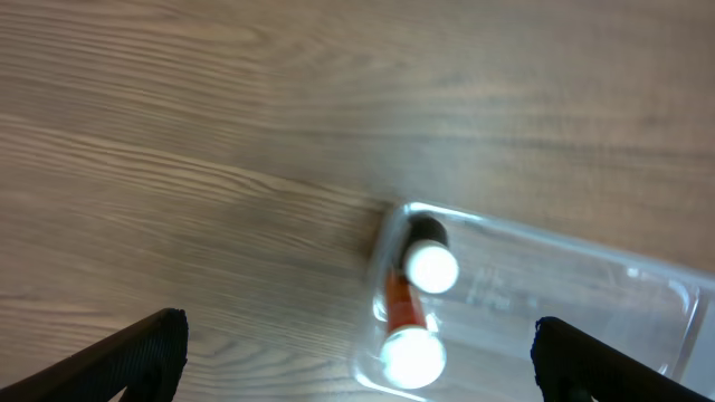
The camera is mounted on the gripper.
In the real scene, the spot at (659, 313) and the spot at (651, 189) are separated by 117 mm, point to point.
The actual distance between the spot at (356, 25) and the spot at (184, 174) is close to 204 mm.
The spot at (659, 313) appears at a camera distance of 335 mm.
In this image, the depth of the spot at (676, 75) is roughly 318 mm.
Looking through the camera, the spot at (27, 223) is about 335 mm away.
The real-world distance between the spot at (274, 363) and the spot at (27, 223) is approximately 265 mm.
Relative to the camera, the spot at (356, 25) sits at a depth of 318 mm.
